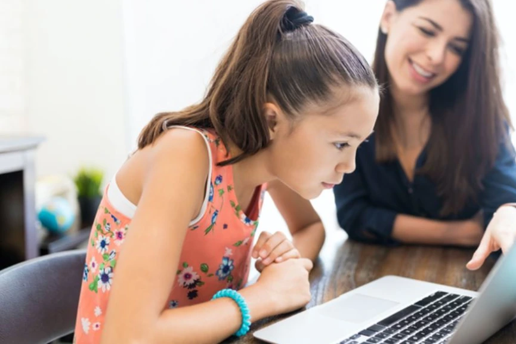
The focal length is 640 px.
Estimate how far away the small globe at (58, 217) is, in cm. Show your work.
Endpoints: (42, 226), (71, 204)
Physical size ~ 12.5 cm
Apparent size = sqrt((71 - 42)**2 + (226 - 204)**2) = 36 px
Depth = focal length * physical size / apparent size = 640 * 12.5 / 36 = 222.2 cm
